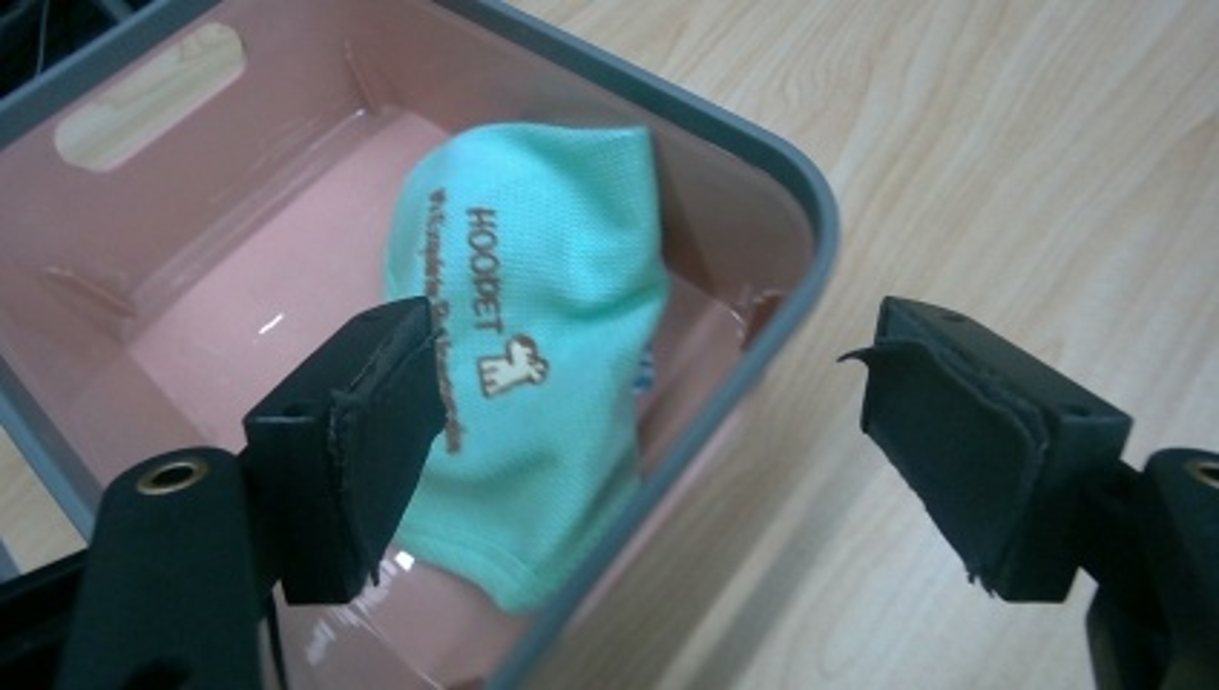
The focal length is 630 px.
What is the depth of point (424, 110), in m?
0.31
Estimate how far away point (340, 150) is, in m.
0.31
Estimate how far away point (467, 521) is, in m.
0.20
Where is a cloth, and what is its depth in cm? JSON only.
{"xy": [527, 217], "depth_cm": 21.9}
